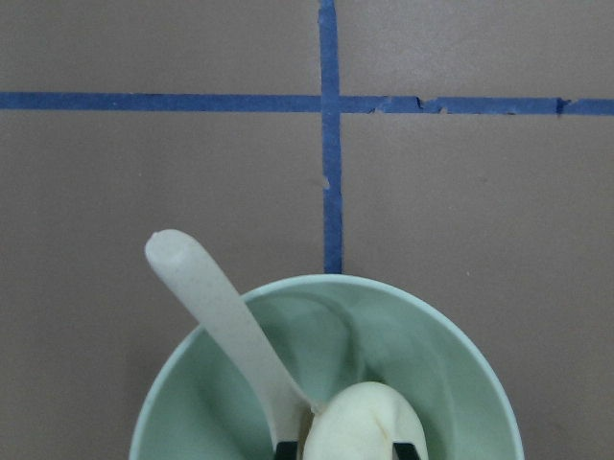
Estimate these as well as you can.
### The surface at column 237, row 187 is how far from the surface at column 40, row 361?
0.123 m

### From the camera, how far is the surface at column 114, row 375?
0.207 m

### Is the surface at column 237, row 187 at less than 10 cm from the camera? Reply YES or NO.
NO

